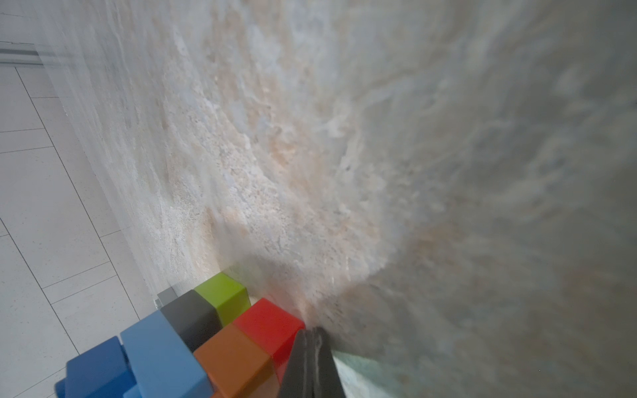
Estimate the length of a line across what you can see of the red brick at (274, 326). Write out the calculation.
Physical size ≈ 1.9 cm
Edges: (257, 344), (288, 313)
Size in the image = √((288 − 257)² + (344 − 313)²) = 44 px
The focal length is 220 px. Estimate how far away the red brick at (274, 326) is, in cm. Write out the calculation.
Distance = focal length × physical size ÷ size in the image = 220 × 1.9 ÷ 44 = 9.5 cm
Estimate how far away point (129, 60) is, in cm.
13.9
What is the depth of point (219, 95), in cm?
8.8
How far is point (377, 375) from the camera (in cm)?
8.0
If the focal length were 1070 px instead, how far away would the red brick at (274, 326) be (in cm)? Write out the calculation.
Distance = focal length × physical size ÷ size in the image = 1070 × 1.9 ÷ 44 = 46.2 cm
